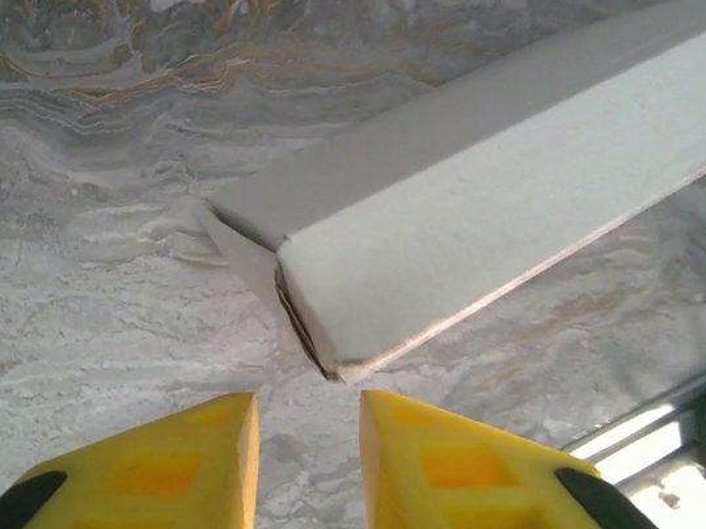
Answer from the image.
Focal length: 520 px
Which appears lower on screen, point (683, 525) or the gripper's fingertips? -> point (683, 525)
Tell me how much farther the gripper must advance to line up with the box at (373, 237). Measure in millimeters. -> 20 mm
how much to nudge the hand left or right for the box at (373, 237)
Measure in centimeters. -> 1.3 cm to the right
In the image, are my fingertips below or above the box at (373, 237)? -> below
